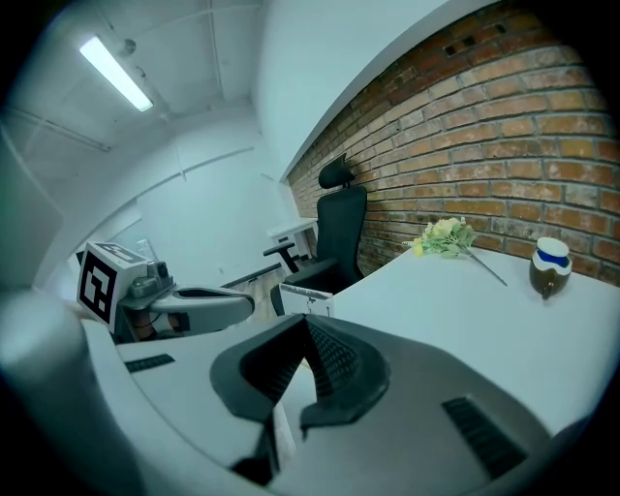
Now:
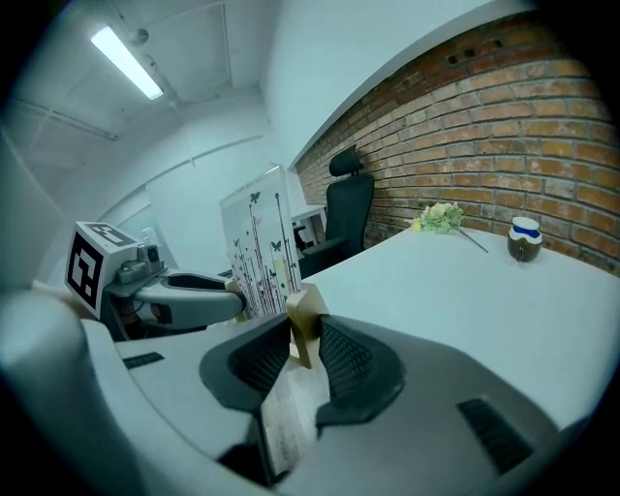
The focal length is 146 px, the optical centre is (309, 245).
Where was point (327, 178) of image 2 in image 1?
[318, 190]
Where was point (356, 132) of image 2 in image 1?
[345, 139]
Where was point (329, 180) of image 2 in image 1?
[320, 192]
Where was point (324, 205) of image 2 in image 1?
[316, 219]
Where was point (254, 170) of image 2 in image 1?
[245, 183]
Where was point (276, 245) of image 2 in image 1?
moved
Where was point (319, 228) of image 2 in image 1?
[313, 241]
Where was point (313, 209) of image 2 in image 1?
[306, 223]
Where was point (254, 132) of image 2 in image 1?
[245, 144]
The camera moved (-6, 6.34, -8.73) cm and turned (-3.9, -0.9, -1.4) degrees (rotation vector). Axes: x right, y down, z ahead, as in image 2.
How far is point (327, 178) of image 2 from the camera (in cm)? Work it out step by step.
In image 1: (318, 190)
Lens distortion: small
With the camera's turn undone = (318, 190) rotated by (3.9, 0.9, 1.4) degrees = (322, 179)
Shift in x = 322 − 327 = -5 px, too small to triangulate
Depth ≈ 145.1 cm
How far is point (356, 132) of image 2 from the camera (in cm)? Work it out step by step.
In image 1: (345, 139)
Lens distortion: too large to triangulate
Depth ≈ 82.3 cm
